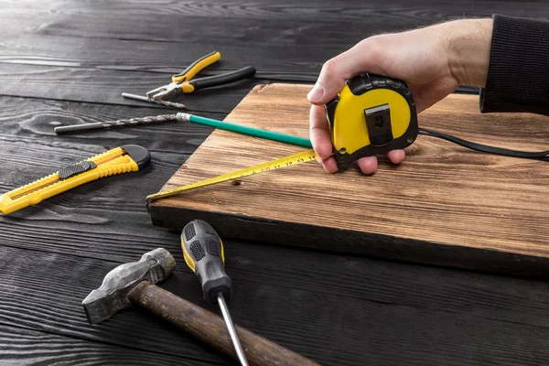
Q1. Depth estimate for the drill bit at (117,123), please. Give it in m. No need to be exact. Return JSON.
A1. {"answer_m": 0.90}

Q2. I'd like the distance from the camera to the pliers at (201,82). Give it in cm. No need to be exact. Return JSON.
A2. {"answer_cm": 96}

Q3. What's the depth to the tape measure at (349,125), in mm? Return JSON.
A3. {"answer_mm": 740}

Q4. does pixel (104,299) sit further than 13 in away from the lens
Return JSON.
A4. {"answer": true}

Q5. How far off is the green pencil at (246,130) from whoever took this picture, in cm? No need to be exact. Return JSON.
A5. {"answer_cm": 83}

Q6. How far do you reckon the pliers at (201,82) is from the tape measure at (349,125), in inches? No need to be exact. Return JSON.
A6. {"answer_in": 10}

